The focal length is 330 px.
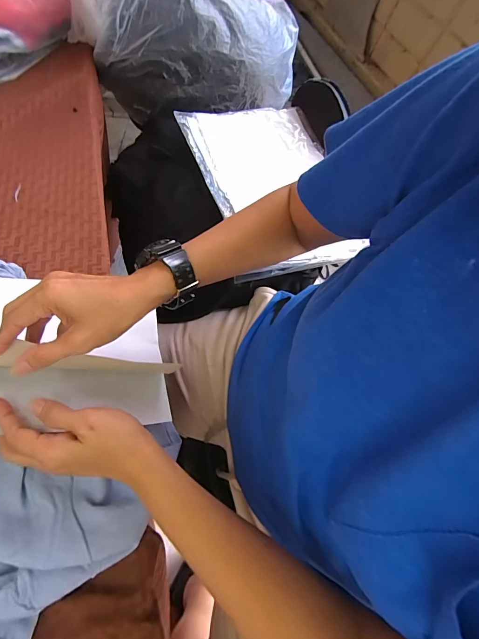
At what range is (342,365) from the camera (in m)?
0.271

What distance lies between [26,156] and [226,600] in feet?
2.036

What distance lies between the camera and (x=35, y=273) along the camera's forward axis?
43.5 centimetres

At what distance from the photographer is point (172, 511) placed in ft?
1.015

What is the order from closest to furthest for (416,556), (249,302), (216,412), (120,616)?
(416,556), (120,616), (216,412), (249,302)

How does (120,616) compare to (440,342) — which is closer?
(440,342)

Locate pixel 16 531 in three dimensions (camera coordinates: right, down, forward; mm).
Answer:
(-211, 189, 330)

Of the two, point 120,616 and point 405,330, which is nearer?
point 405,330

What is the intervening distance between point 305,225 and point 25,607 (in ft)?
1.454

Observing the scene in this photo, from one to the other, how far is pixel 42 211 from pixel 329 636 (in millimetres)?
552

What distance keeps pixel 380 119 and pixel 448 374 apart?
0.172 meters

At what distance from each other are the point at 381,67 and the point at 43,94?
1670 mm

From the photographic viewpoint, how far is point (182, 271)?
1.042 ft

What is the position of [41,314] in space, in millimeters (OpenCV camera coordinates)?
(-173, -8, 271)

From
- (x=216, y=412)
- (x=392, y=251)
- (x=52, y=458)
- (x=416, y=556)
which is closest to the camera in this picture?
(x=392, y=251)

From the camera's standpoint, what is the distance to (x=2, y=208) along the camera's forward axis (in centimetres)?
44.9

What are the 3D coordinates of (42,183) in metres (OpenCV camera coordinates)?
(-0.328, -0.228, 0.477)

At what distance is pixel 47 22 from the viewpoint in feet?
1.595

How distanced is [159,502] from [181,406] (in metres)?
0.223

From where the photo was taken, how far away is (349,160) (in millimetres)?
256

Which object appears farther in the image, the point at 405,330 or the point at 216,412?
the point at 216,412

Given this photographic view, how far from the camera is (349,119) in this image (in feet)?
0.935

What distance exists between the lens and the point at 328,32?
5.247 feet
